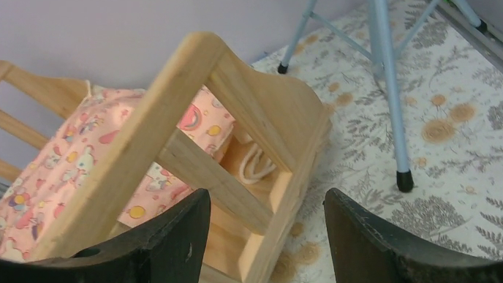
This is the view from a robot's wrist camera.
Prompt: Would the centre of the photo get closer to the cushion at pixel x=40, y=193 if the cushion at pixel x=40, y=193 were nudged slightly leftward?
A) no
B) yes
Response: A

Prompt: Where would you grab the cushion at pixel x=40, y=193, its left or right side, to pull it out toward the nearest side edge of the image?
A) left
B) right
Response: A

